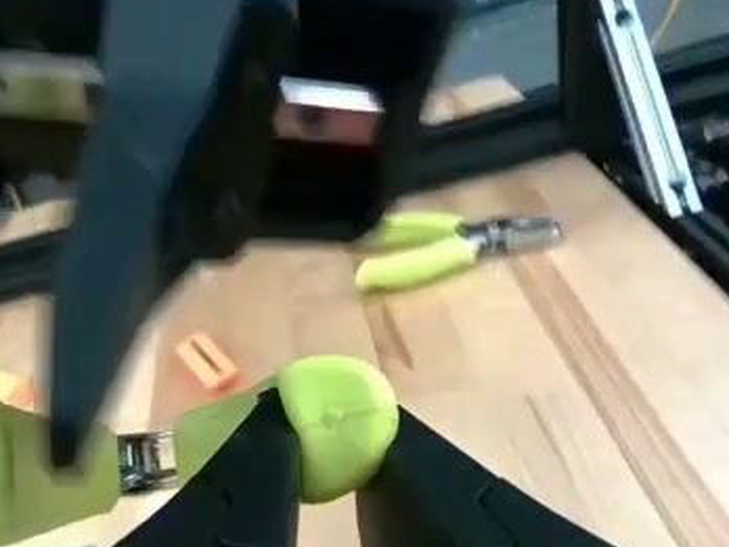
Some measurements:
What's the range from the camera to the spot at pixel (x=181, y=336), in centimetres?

45.5 cm

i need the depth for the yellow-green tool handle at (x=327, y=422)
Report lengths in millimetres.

88 mm

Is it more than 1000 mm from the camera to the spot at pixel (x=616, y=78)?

nope

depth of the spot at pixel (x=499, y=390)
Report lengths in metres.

0.368 m

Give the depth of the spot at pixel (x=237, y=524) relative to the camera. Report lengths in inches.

2.4 in

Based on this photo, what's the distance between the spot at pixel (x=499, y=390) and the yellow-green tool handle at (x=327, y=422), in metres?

0.292 m

